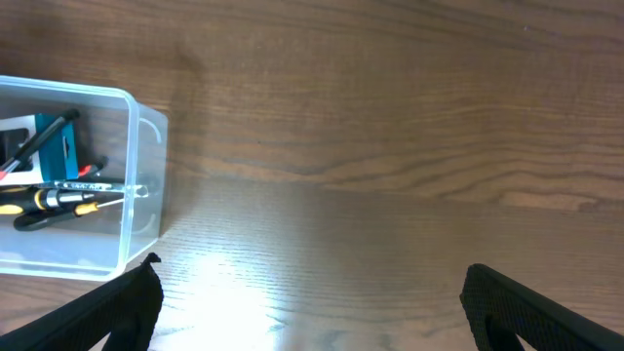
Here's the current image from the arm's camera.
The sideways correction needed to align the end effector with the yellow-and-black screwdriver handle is 336 millimeters to the left.
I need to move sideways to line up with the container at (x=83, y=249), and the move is 290 millimeters to the left.
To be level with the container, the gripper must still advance 250 millimeters.
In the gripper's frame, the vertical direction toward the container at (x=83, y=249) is down.
